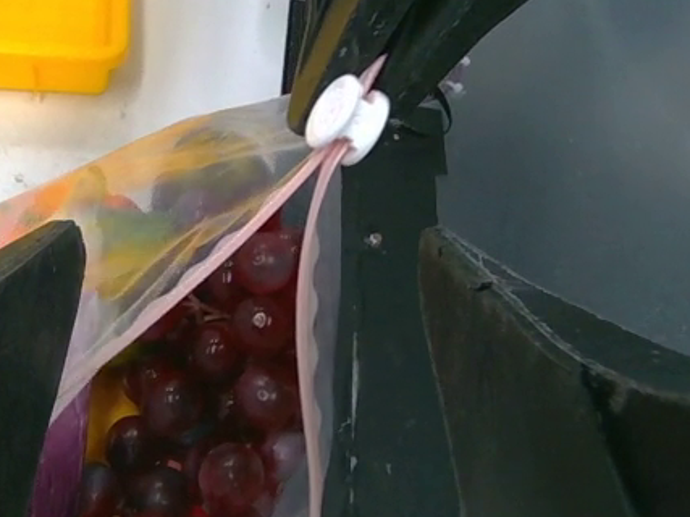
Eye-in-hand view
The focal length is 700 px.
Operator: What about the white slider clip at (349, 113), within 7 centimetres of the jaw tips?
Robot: Yes.
